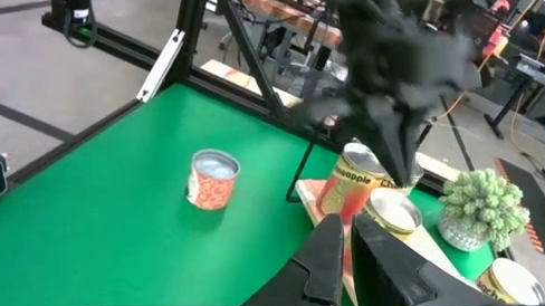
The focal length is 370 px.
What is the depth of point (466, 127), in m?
4.14
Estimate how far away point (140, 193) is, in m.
0.48
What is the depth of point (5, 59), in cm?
188.3
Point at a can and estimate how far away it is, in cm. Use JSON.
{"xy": [216, 166], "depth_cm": 50.1}
